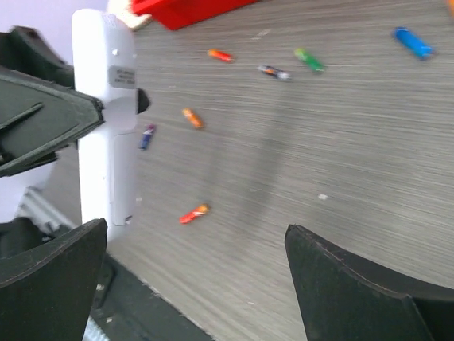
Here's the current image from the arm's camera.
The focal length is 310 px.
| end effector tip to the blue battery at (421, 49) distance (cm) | 28.1 |
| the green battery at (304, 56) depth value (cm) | 35.1 |
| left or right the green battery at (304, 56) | right |
